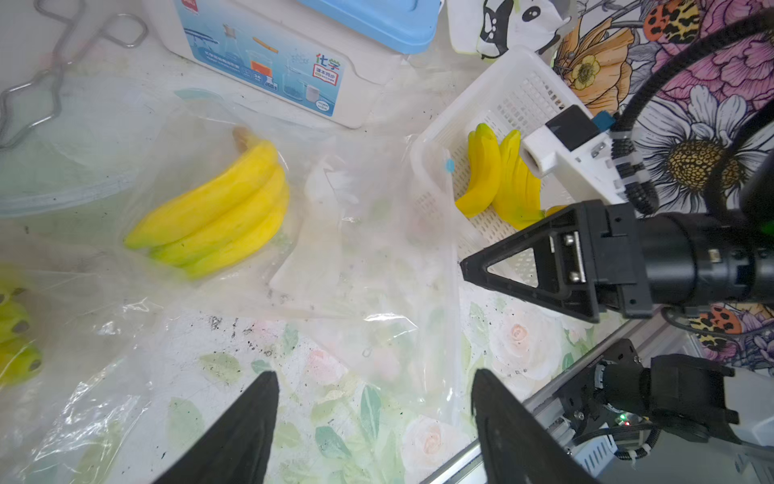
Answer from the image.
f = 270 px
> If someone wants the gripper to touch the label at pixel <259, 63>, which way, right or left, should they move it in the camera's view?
left
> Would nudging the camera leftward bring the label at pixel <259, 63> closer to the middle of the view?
yes
